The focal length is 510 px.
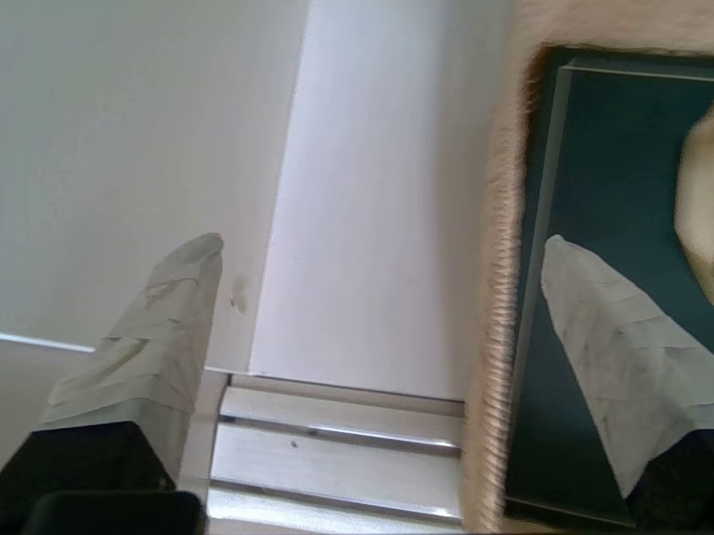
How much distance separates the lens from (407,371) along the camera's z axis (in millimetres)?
325

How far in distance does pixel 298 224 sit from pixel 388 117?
97mm

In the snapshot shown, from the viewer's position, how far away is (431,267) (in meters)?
0.334

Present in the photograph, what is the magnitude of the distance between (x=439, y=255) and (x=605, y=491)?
0.550 feet

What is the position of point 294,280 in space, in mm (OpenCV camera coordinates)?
(-43, 9, 339)

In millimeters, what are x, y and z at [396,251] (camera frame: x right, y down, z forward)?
(26, -11, 340)

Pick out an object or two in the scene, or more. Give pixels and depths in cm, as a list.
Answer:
- door track (336, 444): 31.3 cm

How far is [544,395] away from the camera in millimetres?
297

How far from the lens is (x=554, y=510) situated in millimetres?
286

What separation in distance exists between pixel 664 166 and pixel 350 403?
0.762ft

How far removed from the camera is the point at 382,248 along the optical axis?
34.1cm

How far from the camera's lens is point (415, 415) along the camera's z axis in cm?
31.8

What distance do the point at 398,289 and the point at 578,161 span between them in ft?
0.433

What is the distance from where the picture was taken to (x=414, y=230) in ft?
1.118

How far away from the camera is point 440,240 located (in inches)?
13.26
